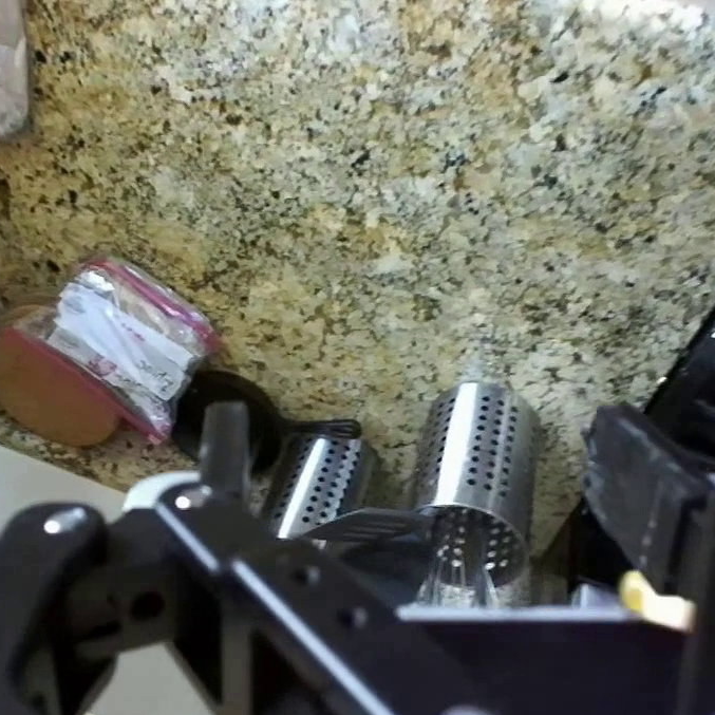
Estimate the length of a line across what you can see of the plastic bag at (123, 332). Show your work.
Actual size ≈ 16.6 cm
Edge pixels: (67, 285), (185, 385)
Apparent size = √((185 − 67)² + (385 − 285)²) = 155 px
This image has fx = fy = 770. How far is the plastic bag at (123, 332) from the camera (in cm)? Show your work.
Distance = focal length × actual size / apparent size = 770 × 16.6 / 155 = 82.5 cm
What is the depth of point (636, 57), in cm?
59.1
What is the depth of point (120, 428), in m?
1.004
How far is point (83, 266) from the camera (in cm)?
85.0
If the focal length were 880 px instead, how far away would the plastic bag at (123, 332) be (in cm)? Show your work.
Distance = focal length × actual size / apparent size = 880 × 16.6 / 155 = 94.2 cm
